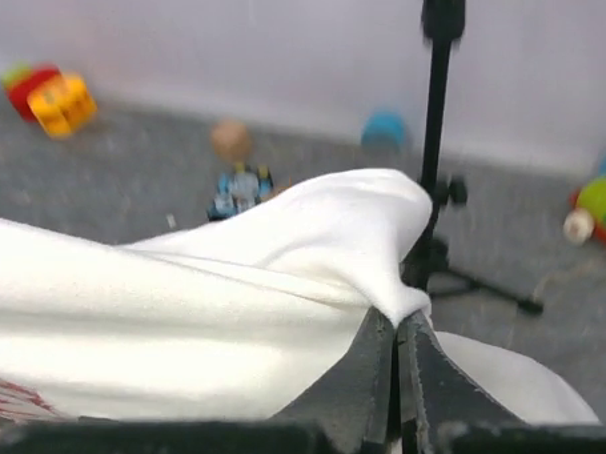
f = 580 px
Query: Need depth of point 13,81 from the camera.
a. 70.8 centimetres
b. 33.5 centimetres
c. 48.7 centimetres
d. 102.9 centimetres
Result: a. 70.8 centimetres
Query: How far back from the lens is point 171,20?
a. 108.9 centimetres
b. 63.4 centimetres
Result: b. 63.4 centimetres
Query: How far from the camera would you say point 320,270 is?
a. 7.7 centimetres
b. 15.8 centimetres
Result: b. 15.8 centimetres
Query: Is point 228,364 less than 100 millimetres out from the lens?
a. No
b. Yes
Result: a. No
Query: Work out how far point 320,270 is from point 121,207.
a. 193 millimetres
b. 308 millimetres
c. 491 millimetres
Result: c. 491 millimetres
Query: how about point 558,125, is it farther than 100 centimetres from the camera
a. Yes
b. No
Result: b. No
